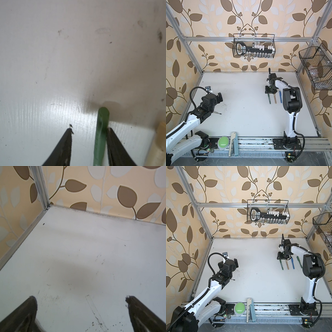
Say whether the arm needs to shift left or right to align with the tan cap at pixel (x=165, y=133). To reach the tan cap at pixel (x=165, y=133), the hand has to go right.
